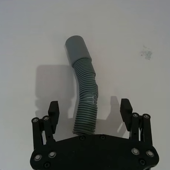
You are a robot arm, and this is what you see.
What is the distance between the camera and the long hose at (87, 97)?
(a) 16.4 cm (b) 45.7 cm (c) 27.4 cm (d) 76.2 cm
a
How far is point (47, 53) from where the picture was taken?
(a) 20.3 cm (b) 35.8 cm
a
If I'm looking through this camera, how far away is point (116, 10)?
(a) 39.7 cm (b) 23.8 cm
b
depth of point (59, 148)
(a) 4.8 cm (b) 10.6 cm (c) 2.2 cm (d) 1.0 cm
b
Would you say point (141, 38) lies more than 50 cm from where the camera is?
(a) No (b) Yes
a
